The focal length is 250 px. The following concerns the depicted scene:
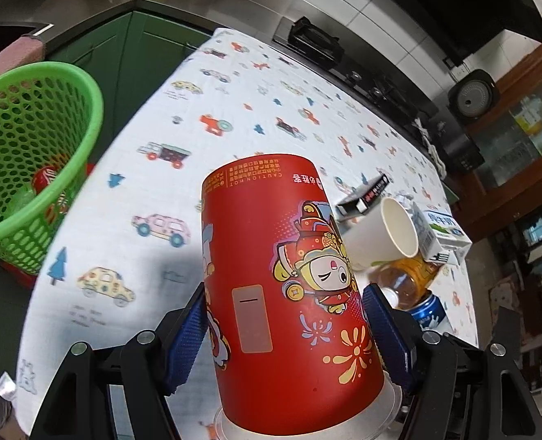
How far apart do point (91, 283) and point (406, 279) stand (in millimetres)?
325

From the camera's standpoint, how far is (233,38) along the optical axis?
46.2 centimetres

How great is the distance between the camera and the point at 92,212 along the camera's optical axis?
0.185m

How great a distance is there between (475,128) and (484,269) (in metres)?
3.254

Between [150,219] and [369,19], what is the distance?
1.224 meters

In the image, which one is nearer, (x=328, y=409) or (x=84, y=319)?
(x=328, y=409)

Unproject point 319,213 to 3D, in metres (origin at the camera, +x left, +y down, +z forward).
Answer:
(-0.019, -0.002, 0.099)

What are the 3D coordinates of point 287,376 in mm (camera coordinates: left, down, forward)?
(-5, 51, 71)

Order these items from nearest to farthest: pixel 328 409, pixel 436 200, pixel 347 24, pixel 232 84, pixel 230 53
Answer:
pixel 328 409
pixel 232 84
pixel 230 53
pixel 436 200
pixel 347 24

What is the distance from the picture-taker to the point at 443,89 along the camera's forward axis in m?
1.021

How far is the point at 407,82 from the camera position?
1040 millimetres

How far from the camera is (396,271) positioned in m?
0.278

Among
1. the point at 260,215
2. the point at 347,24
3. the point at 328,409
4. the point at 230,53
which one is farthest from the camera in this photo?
the point at 347,24

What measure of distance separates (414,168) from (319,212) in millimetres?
641

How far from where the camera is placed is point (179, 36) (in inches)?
21.60

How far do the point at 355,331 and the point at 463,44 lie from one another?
4.615 ft

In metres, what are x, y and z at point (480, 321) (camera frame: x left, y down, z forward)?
(-2.724, 1.347, 2.263)

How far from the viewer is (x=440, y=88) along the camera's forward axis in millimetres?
1019

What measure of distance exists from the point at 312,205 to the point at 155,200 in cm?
17.8

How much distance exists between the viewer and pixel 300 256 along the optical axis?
0.285 feet

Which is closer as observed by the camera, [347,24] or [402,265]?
[402,265]

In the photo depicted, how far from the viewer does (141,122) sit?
253mm

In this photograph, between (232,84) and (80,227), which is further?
(232,84)
